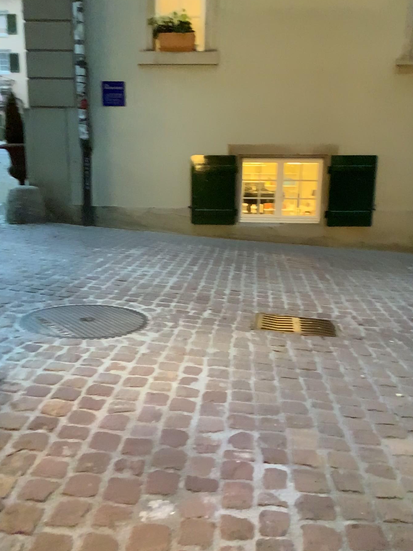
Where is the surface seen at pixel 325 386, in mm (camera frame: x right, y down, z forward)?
(516, 480, 2088)

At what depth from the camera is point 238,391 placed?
1.98m

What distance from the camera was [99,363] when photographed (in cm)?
216

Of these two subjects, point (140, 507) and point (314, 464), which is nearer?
point (140, 507)

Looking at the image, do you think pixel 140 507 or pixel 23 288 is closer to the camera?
pixel 140 507

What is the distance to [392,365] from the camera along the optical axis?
2.36 meters

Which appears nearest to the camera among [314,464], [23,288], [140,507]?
[140,507]

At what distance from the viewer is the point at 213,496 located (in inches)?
53.0

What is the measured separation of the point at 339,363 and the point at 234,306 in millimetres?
1041

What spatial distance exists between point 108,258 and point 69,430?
296 centimetres

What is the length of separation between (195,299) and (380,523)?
2.22m

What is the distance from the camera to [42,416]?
1.70m

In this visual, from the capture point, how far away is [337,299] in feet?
11.8

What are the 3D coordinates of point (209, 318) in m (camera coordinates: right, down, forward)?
(0.02, 0.26, 2.97)

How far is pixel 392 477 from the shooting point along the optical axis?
1.46 metres

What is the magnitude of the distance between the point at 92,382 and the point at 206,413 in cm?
51

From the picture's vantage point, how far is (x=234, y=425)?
171cm

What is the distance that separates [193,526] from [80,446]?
0.50 meters

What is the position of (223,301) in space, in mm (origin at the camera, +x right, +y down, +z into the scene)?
(114, 184, 3359)

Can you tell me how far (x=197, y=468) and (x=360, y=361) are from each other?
1.25 meters

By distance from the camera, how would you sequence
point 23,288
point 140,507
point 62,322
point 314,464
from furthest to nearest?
point 23,288, point 62,322, point 314,464, point 140,507

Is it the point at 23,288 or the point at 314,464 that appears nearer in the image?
the point at 314,464

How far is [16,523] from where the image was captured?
4.06ft
